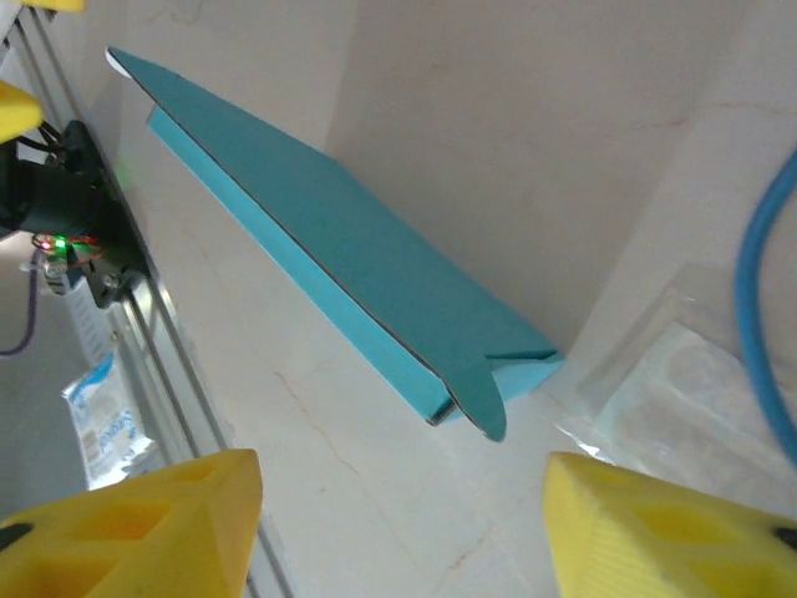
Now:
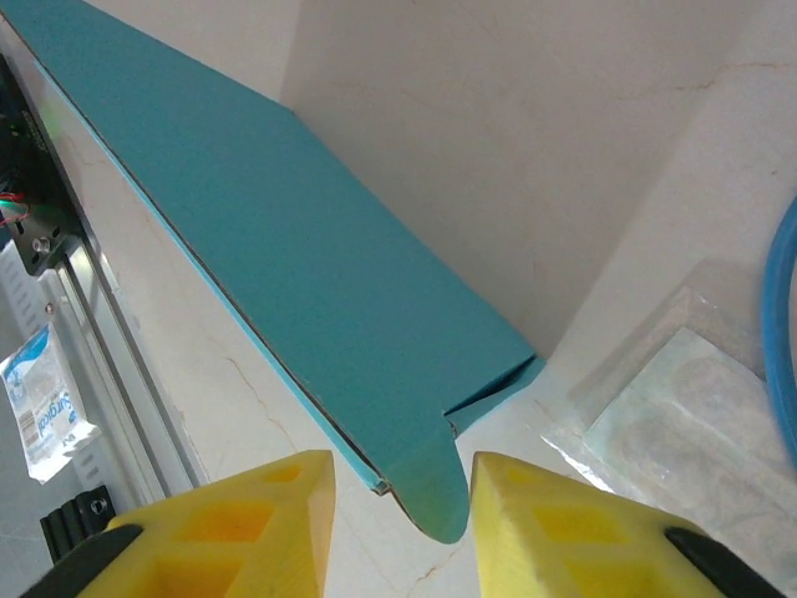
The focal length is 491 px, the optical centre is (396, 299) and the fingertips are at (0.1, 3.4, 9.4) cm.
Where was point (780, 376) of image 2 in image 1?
[756, 358]
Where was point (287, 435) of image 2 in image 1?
[328, 441]
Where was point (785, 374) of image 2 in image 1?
[760, 355]
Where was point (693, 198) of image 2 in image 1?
[674, 213]
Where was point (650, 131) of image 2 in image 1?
[635, 160]
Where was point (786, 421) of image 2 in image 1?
[765, 397]
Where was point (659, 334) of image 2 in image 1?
[653, 329]
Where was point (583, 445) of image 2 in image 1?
[593, 430]
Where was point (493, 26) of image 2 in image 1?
[499, 84]
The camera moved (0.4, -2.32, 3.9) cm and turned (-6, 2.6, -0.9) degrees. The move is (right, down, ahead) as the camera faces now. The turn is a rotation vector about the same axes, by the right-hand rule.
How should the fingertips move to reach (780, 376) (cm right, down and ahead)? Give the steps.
Match in image 1: (756, 358)
Lens distortion: small
With the camera's turn undone = (756, 358) rotated by (6, -2.6, 0.9) degrees = (720, 311)
Disparity in y = 311 − 376 = -65 px
Pixels from centre = 311 − 299 = 12 px
Depth = (focal length × move down − pixels from centre × move ahead) ÷ disparity = (491 × (-2.32) − 12 × 3.9) ÷ (-65) = (-1139.12 − 46.8) ÷ (-65) = -1185.92 ÷ (-65) = 18.2 cm
Right of the camera ≈ 14.4 cm
Down from the camera ≈ 2.9 cm
Offset = (right, down, depth) − fingertips = (14.4, 2.9, 18.2) − (0.1, 3.4, 9.4) = (14.3, -0.5, 8.8) cm
Between the fingers? no
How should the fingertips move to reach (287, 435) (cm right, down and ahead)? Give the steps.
Match in image 1: (328, 441)
Lens distortion: small
With the camera's turn undone = (328, 441) rotated by (6, -2.6, 0.9) degrees = (305, 386)
Disparity in y = 386 − 435 = -49 px
Pixels from centre = 386 − 299 = 87 px
Depth = (focal length × move down − pixels from centre × move ahead) ÷ disparity = (491 × (-2.32) − 87 × 3.9) ÷ (-49) = (-1139.12 − 339.3) ÷ (-49) = -1478.42 ÷ (-49) = 30.2 cm
Right of the camera = (x − centre x) × depth ÷ focal length = (287 − 396) × 30.2 ÷ 491 = -6.7 cm
Down from the camera = (y − centre y) × depth ÷ focal length = (435 − 299) × 30.2 ÷ 491 = 8.4 cm
Offset = (right, down, depth) − fingertips = (-6.7, 8.4, 30.2) − (0.1, 3.4, 9.4) = (-6.8, 5.0, 20.8) cm
Between the fingers? no
